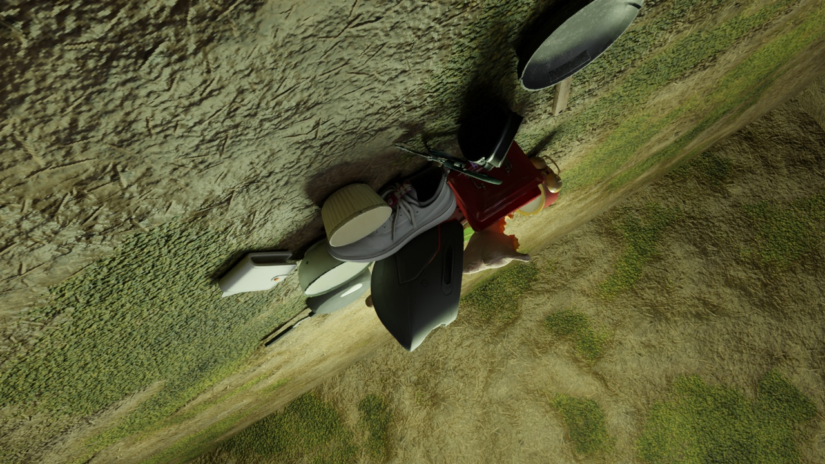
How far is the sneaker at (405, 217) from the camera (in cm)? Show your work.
Opposite edges: (333, 257), (448, 185)
Actual size parallel to the image plane ≈ 24.2 cm
Size in the image = √((448 - 333)² + (257 - 185)²) = 136 px
Focal length ≈ 590 px
Distance from the camera = focal length · actual size / size in the image = 590 · 24.2 / 136 = 105.0 cm
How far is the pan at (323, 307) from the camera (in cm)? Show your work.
Opposite edges: (266, 342), (368, 289)
Actual size parallel to the image plane ≈ 29.6 cm
Size in the image = √((368 - 266)² + (342 - 289)²) = 115 px
Distance from the camera = focal length · actual size / size in the image = 590 · 29.6 / 115 = 151.9 cm
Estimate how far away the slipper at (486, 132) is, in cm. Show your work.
Opposite edges: (499, 104), (472, 162)
Actual size parallel to the image plane ≈ 10.4 cm
Size in the image = √((499 - 472)² + (162 - 104)²) = 64 px
Distance from the camera = focal length · actual size / size in the image = 590 · 10.4 / 64 = 95.9 cm
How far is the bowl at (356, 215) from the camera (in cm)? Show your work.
Opposite edges: (329, 245), (390, 207)
Actual size parallel to the image plane ≈ 11.8 cm
Size in the image = √((390 - 329)² + (245 - 207)²) = 72 px
Distance from the camera = focal length · actual size / size in the image = 590 · 11.8 / 72 = 96.7 cm
